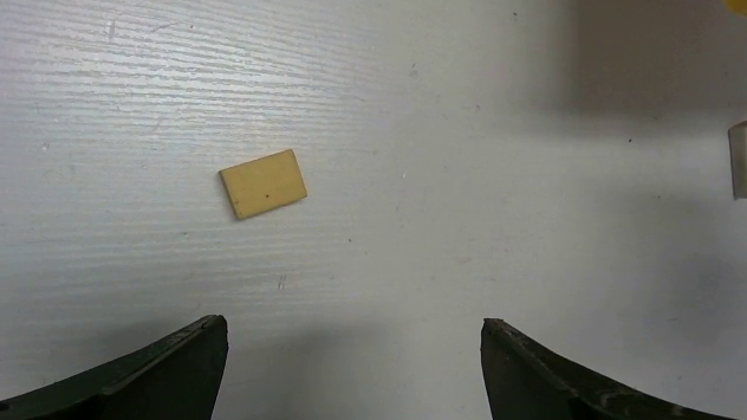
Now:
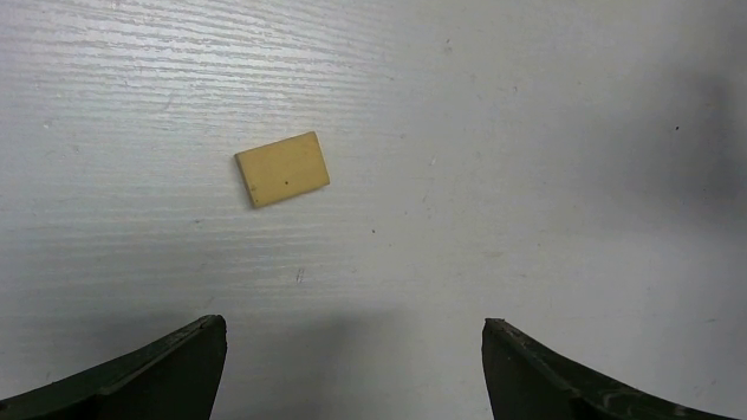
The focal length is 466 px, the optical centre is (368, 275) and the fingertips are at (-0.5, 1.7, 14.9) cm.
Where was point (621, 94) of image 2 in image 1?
[575, 110]
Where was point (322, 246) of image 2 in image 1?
[301, 255]
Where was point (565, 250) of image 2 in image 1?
[531, 254]
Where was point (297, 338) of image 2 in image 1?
[280, 343]
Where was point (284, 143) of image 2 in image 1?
[264, 160]
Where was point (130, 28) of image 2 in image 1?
[122, 59]
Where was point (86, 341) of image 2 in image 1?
[81, 347]
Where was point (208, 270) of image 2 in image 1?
[195, 278]
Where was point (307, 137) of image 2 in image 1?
[285, 154]
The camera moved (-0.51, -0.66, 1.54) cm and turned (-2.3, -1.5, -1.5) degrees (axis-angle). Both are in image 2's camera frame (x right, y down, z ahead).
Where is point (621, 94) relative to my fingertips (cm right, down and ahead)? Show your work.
Same point in image 1: (575, 110)
Lens distortion: small
With the camera's turn undone = (575, 110) rotated by (2.3, 1.5, 1.5) degrees = (598, 92)
Disparity in x = 598 - 621 = -23 px
Pixels from centre = 598 - 368 = 230 px
Depth = (focal length * move right - pixels from centre * move ahead) / disparity = (466 * (-0.51) - 230 * 1.54) / (-23) = (-237.66 - 354.2) / (-23) = -591.86 / (-23) = 25.7 cm
Right of the camera ~ 14.2 cm
Down from the camera ~ -10.1 cm
Offset = (right, down, depth) - fingertips = (14.2, -10.1, 25.7) - (-0.5, 1.7, 14.9) = (14.7, -11.8, 10.8) cm
Between the fingers? no
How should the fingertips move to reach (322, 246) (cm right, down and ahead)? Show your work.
Same point in image 1: (301, 255)
Lens distortion: small, but the parallax is too slight for a reliable depth
Depth by eye ~ 20.7 cm
Right of the camera = (x - centre x) * depth / focal length = (322 - 368) * 20.7 / 466 = -2.0 cm
Down from the camera = (y - centre y) * depth / focal length = (246 - 275) * 20.7 / 466 = -1.3 cm
Offset = (right, down, depth) - fingertips = (-2.0, -1.3, 20.7) - (-0.5, 1.7, 14.9) = (-1.5, -3.0, 5.8) cm
Between the fingers? no
